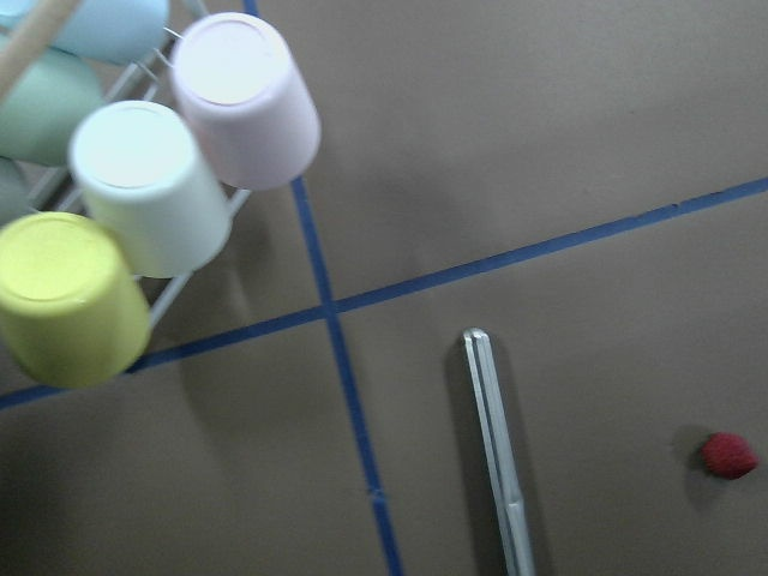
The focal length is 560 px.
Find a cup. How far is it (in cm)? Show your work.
Location: (241, 93)
Edges: (191, 125), (300, 75)
Apparent span = √((300 - 191)² + (125 - 75)²) = 120 px
Physical span ≈ 6.0 cm
Depth = focal length × physical span / apparent span = 560 × 6.0 / 120 = 28.0 cm
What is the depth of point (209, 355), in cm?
40.0
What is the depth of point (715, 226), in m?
0.408
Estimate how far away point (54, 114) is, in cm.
29.0
